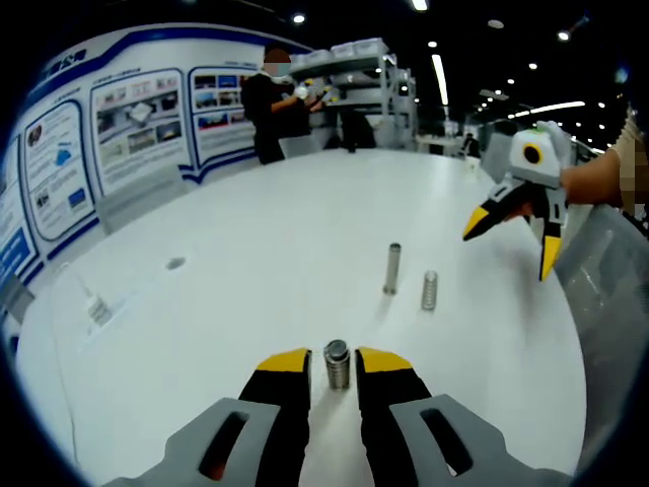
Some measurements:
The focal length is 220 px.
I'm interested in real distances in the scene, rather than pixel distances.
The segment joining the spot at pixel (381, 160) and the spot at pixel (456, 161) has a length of 55.6 cm.
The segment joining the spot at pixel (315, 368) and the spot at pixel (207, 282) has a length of 19.0 cm.
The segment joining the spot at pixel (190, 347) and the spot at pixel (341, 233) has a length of 27.1 cm.
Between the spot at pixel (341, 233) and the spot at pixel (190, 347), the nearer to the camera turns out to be the spot at pixel (190, 347).
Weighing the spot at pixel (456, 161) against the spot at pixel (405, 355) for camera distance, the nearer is the spot at pixel (405, 355).
